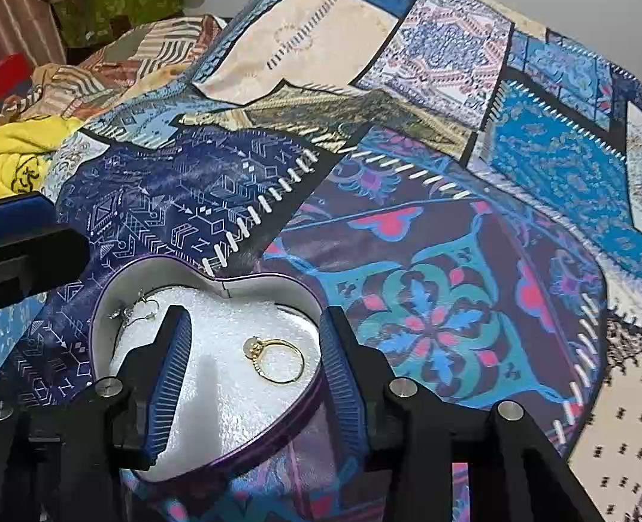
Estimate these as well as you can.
The z-distance from the camera to point x=368, y=444 is 72mm.
The segment joining point x=530, y=24 and point x=525, y=389 has a length of 642mm.
Comparing point x=538, y=273 with point x=525, y=389, the nearer to the camera is point x=525, y=389.
In camera coordinates, point x=194, y=413 has a depth of 126mm.
Measured from the camera, point x=334, y=28 is 452mm away.
In this image, the depth of point x=530, y=24 is roughly 483mm.
